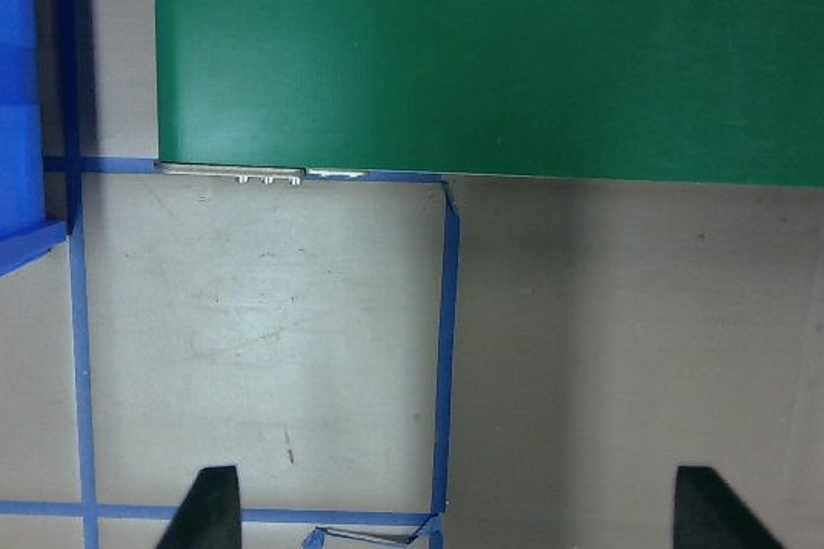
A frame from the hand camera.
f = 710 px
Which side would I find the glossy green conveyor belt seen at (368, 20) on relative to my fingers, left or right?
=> left
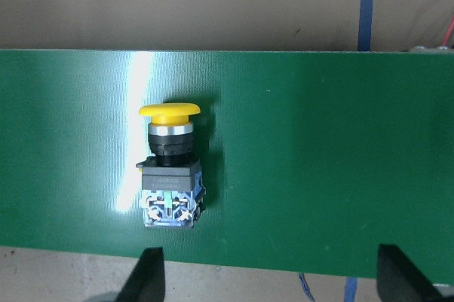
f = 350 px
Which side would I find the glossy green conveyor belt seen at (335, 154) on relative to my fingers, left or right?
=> right
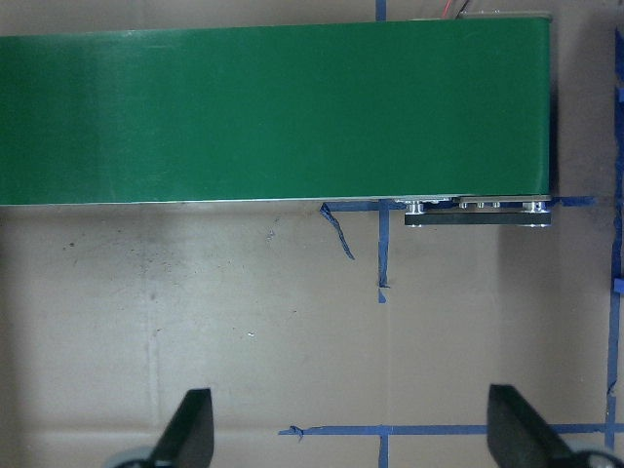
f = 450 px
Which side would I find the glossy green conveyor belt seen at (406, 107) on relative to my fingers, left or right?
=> right
